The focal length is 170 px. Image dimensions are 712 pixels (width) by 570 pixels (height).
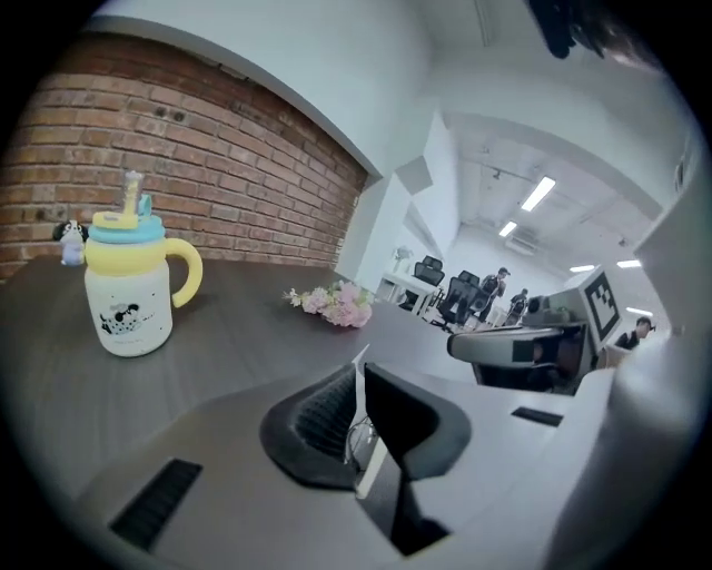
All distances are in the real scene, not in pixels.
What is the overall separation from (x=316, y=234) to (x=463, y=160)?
3.199 m

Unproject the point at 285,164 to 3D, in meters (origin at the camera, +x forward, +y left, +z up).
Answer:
(0.631, 0.321, 0.537)

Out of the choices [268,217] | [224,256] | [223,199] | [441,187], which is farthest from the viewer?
[441,187]

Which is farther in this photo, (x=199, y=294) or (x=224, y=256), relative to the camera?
(x=224, y=256)

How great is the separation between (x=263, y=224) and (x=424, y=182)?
45.91 inches

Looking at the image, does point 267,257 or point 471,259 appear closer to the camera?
point 267,257

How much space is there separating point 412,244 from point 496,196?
2657mm

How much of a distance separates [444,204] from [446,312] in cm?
179.9

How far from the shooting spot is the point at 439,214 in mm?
2477

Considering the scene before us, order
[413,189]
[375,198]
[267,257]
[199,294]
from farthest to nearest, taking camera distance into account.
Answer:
[413,189] > [375,198] > [267,257] > [199,294]

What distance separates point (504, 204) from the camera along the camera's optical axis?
9.513 ft

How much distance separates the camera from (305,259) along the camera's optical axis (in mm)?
968

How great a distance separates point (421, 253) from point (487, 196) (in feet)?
7.571

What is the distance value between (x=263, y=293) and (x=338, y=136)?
0.801 meters

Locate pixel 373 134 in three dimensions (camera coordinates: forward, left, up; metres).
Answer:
(0.762, -0.093, 0.843)

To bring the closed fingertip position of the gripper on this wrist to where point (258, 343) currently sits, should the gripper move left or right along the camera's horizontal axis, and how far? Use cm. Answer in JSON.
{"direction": "left", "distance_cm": 16.8}

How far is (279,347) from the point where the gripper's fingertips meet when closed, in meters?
0.206

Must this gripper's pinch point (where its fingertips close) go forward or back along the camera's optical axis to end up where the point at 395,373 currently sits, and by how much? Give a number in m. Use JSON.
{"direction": "back", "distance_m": 0.021}

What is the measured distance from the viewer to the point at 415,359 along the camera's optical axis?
1.200 ft

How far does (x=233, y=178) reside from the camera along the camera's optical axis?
0.496 meters

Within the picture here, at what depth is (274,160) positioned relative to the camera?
58.5 cm

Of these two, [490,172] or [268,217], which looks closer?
[268,217]

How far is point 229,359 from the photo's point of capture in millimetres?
190

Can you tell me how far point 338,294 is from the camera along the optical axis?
0.384 m

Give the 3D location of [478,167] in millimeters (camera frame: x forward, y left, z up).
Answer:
(2258, -2189, 2076)

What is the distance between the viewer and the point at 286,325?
31.8 cm

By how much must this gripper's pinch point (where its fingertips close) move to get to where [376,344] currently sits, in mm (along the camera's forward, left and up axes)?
(263, -38, -89)
